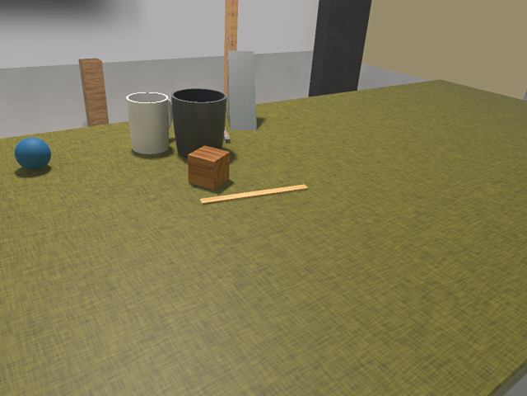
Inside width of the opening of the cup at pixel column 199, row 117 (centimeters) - 9.0 centimeters
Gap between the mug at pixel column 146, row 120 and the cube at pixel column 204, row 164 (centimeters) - 11.4 centimeters
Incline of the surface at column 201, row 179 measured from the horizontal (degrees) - 90°
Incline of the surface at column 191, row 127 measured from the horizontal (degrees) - 87°
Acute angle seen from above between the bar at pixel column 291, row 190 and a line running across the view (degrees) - 23°
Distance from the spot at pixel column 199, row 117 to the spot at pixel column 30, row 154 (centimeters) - 26.9 centimeters
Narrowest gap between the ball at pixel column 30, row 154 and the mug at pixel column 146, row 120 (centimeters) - 13.8 centimeters
